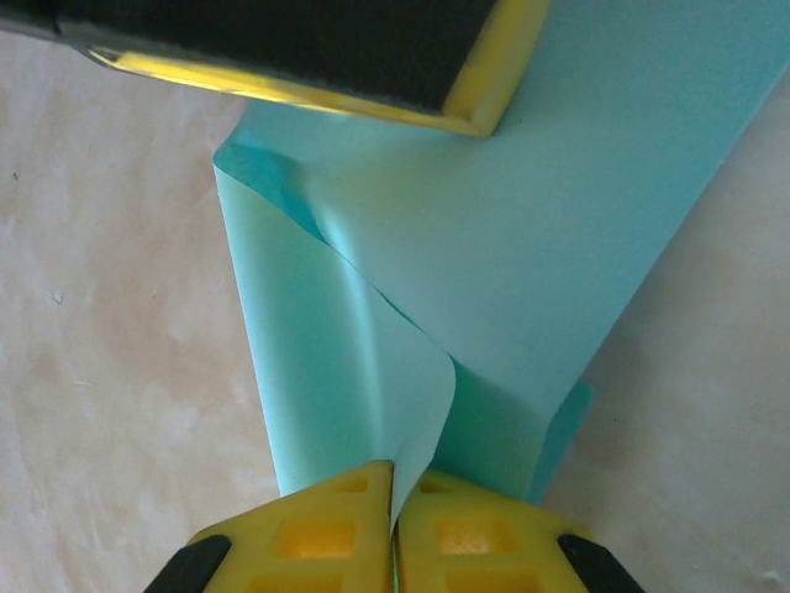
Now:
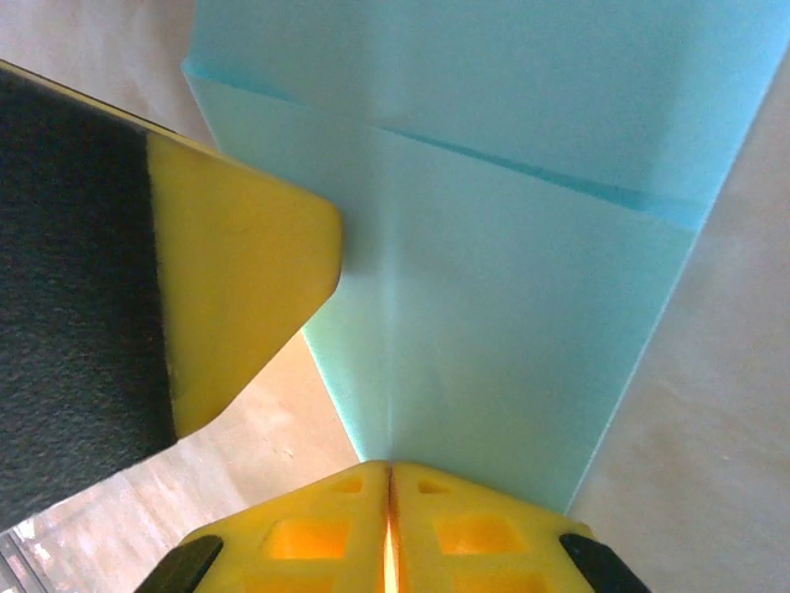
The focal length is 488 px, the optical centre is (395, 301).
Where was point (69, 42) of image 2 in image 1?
[154, 107]
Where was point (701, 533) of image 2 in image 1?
out of view
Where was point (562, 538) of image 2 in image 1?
on the gripper
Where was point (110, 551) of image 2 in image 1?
out of view
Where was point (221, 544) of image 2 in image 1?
on the gripper
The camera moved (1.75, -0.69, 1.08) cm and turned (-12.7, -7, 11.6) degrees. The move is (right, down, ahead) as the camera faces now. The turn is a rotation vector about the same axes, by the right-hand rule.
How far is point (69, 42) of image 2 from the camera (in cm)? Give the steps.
Match in image 1: (154, 107)
Lens distortion: small
With the camera's turn undone = (154, 107) rotated by (12.7, 7, -11.6) degrees = (157, 37)
Parallax in x = 157 - 69 = 88 px
Pixels from centre = 157 - 395 = -238 px
Depth = (focal length * move right - pixels from centre * move ahead) / parallax = (488 * 1.75 - (-238) * 1.08) / 88 = (854 - (-257.04)) / 88 = 1111.04 / 88 = 12.6 cm
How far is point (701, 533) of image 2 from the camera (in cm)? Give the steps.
Match in image 1: out of view, so can't triangulate
Depth ~ 6.5 cm
